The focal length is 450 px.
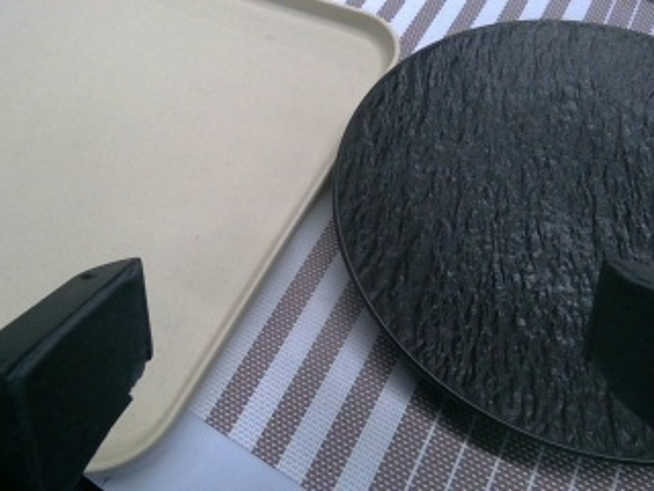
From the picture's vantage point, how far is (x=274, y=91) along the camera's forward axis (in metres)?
0.251

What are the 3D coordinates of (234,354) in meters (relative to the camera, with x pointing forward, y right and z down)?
(0.188, -0.039, 0.046)

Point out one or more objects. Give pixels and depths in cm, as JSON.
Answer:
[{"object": "plate", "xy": [544, 215], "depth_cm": 19.5}]

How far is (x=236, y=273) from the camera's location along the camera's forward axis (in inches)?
8.08

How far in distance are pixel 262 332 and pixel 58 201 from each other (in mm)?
132

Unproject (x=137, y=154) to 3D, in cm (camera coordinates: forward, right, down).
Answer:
(23.8, -10.2, -4.9)

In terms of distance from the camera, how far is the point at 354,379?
18.1 centimetres

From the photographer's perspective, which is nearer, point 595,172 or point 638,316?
point 638,316

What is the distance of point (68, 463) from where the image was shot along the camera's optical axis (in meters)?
0.065

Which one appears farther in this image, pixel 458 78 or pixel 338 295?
pixel 458 78

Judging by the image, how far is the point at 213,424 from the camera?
17.7 centimetres

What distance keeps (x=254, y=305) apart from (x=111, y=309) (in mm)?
122

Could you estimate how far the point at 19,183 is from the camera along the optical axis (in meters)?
0.234

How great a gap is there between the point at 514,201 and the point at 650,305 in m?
0.129

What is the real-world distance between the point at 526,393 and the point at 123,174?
213 mm

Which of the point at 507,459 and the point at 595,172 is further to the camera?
the point at 595,172

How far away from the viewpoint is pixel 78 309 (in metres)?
0.069

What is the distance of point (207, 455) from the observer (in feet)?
0.565
